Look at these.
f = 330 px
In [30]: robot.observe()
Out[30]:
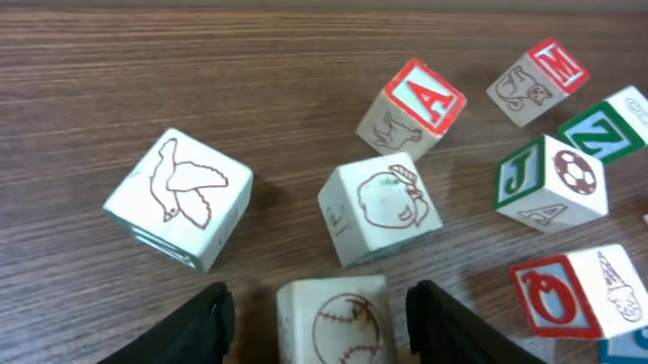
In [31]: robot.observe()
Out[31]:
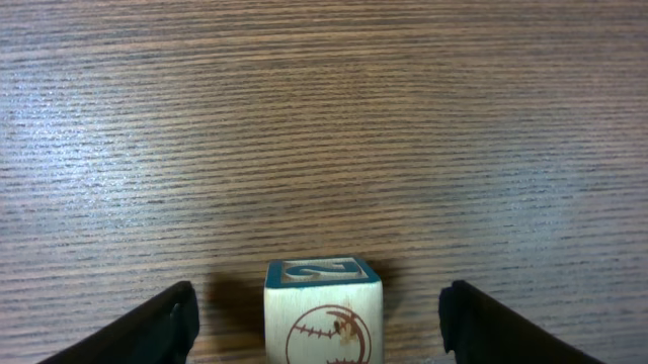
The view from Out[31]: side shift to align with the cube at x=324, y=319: Right by 1 mm
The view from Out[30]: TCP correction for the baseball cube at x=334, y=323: Right by 4 mm; down by 2 mm
